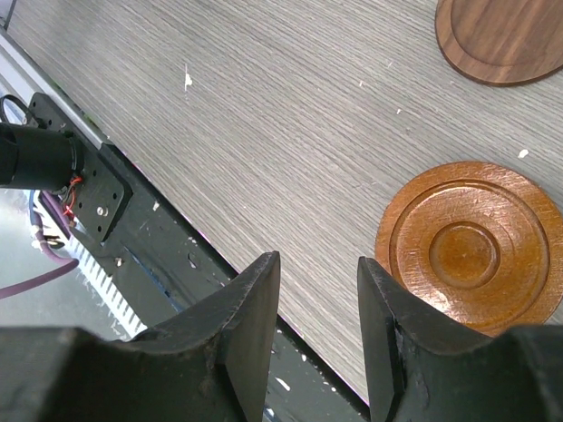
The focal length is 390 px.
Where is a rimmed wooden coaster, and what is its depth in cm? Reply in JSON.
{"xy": [474, 245], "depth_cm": 23.0}
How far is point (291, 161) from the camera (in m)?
0.296
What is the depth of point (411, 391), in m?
0.061
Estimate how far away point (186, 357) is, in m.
0.050
